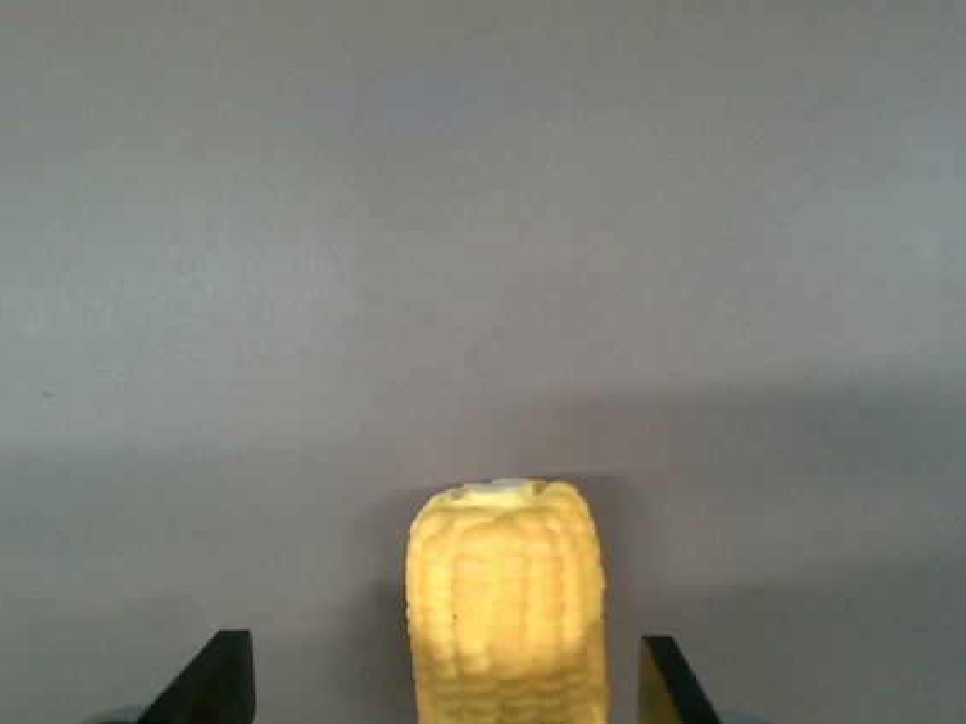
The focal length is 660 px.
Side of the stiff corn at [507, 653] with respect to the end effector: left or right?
right
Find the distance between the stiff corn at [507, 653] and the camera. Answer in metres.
0.150
